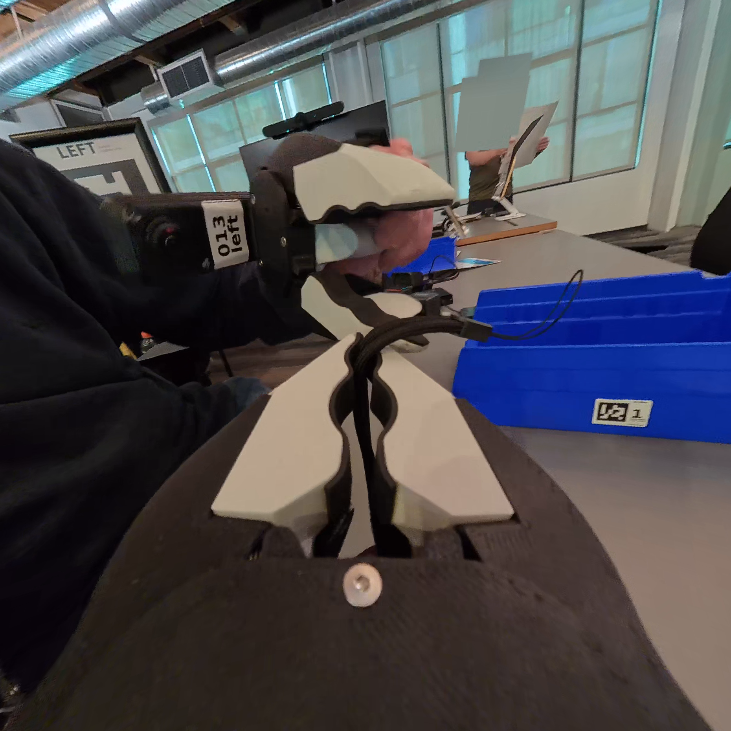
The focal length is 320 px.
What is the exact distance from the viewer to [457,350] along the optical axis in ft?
1.801

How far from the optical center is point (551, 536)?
61mm

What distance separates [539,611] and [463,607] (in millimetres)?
11

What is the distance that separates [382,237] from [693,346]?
0.250m

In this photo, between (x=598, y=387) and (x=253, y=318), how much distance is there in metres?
0.393

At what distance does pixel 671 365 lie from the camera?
0.257m

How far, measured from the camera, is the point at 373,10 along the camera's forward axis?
10.780ft

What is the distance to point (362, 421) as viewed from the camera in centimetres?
13.1

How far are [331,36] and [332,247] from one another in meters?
4.819

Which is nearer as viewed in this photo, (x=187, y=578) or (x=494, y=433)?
(x=187, y=578)

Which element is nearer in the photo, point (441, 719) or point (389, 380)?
point (441, 719)

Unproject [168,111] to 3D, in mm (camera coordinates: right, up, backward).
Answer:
(-2743, 3530, -4400)

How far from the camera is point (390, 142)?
0.586ft

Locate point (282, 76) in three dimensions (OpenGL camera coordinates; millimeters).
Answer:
(-1105, 3837, -4227)

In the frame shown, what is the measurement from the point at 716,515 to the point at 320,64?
5.570m

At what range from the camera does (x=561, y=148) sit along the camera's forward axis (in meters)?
4.092

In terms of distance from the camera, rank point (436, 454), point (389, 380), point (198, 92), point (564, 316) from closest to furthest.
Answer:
point (436, 454) → point (389, 380) → point (564, 316) → point (198, 92)

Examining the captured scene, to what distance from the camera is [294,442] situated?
3.11 inches

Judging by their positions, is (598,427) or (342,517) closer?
(342,517)

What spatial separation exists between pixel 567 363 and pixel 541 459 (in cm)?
9.3

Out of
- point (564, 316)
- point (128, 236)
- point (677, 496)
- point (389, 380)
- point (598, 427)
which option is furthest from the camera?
point (564, 316)

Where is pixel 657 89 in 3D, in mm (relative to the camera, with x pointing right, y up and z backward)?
(3302, 3111, -3651)

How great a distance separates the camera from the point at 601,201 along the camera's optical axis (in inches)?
165.00
